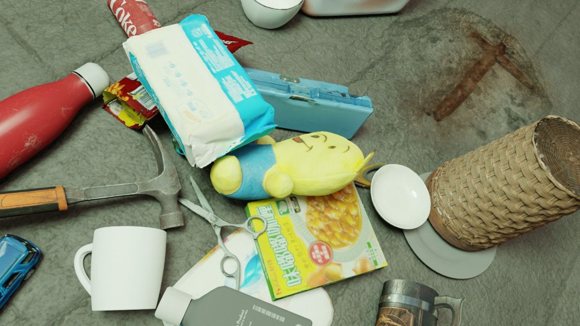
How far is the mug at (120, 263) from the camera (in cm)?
48.5
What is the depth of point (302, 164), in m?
0.53
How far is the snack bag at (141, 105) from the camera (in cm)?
60.6
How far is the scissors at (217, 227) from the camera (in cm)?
54.6
